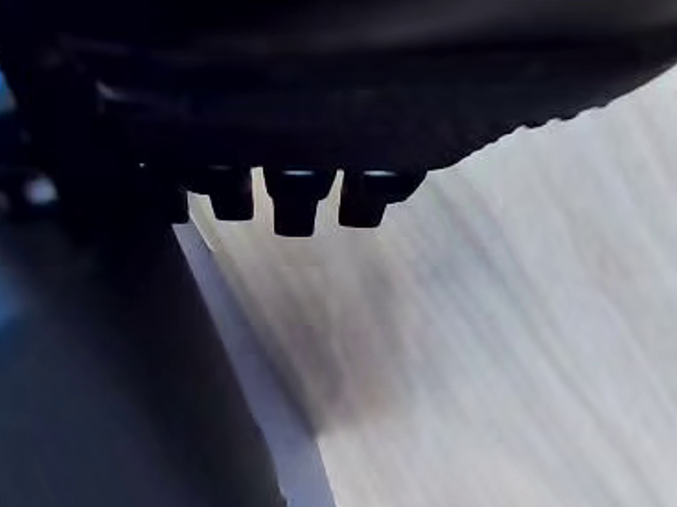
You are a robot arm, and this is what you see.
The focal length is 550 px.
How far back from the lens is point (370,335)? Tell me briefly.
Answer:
Estimated at 293mm.
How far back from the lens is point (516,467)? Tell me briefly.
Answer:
Estimated at 252mm.
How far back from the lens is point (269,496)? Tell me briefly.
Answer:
Estimated at 69mm.
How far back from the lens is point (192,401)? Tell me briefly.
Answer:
Estimated at 58mm.
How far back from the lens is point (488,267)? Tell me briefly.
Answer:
Estimated at 214mm.
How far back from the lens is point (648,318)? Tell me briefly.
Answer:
Estimated at 175mm.
